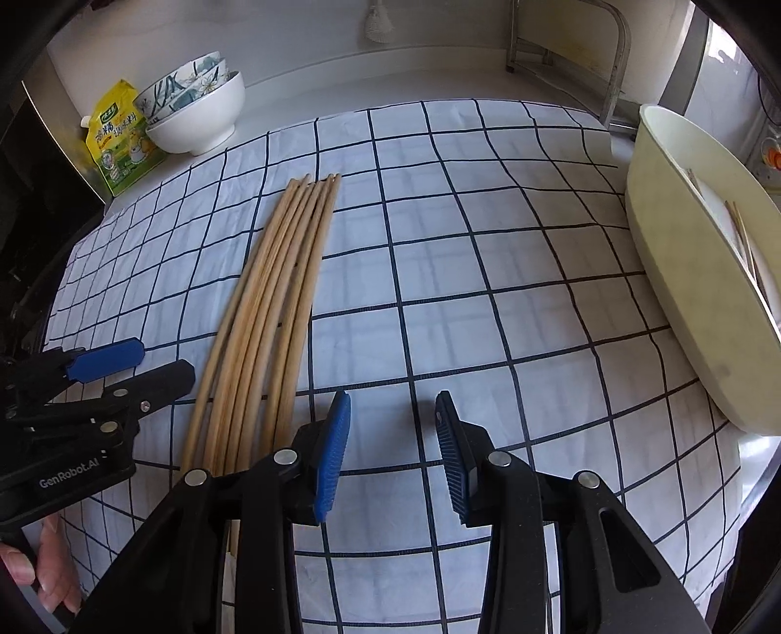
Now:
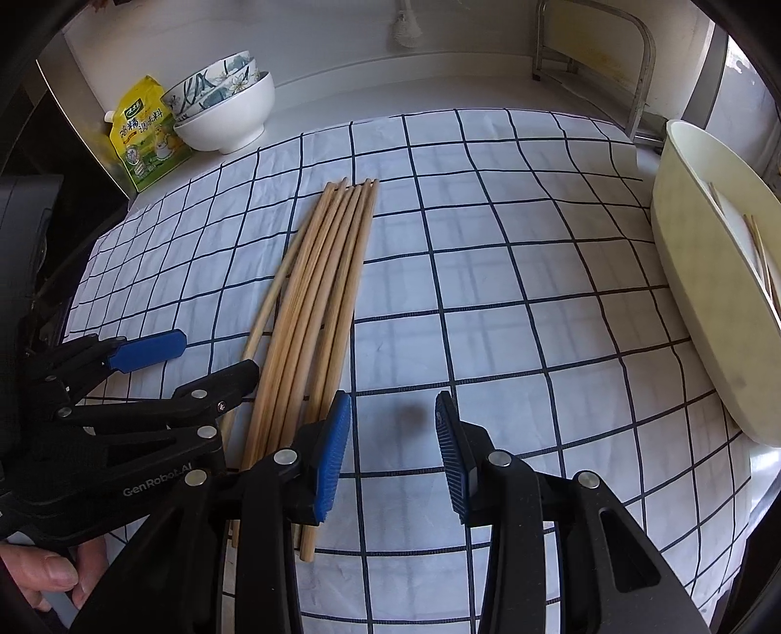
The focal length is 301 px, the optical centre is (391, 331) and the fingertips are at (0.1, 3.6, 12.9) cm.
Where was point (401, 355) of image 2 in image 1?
[359, 351]
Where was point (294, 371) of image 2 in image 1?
[252, 370]
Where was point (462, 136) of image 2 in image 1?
[427, 127]
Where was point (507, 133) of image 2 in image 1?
[474, 123]
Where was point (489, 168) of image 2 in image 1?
[454, 158]
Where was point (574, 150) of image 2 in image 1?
[545, 138]
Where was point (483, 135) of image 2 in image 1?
[450, 126]
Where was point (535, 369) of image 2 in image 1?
[500, 362]
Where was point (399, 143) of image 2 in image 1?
[363, 137]
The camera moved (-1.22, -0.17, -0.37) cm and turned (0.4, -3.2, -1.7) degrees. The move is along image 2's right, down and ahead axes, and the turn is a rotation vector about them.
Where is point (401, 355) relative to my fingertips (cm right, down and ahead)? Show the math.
Same point in image 1: (359, 351)
Lens distortion: small
With the camera's turn undone = (359, 351) rotated by (-0.4, 3.2, 1.7) degrees = (375, 352)
Disparity in x = 375 − 401 = -26 px
Pixels from centre = 375 − 391 = -16 px
Depth = (focal length × move right − pixels from centre × move ahead) ÷ disparity = (301 × (-1.22) − (-16) × (-0.37)) ÷ (-26) = (-367.22 − 5.92) ÷ (-26) = -373.14 ÷ (-26) = 14.4 cm
Right of the camera = (x − centre x) × depth ÷ focal length = (401 − 391) × 14.4 ÷ 301 = 0.5 cm
Down from the camera = (y − centre y) × depth ÷ focal length = (355 − 331) × 14.4 ÷ 301 = 1.1 cm
From the fingertips = (right, down, depth) − fingertips = (0.5, 1.1, 14.4) − (0.1, 3.6, 12.9) = (0.4, -2.5, 1.5) cm
Between the fingers? no
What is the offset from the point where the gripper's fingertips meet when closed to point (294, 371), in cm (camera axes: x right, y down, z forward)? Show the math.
Same point in image 1: (252, 370)
Lens distortion: too large to triangulate
Depth ≈ 14.0 cm
Right of the camera ≈ -4.7 cm
Down from the camera ≈ 2.0 cm
From the fingertips = (right, down, depth) − fingertips = (-4.7, 2.0, 14.0) − (0.1, 3.6, 12.9) = (-4.8, -1.6, 1.1) cm
Between the fingers? maybe
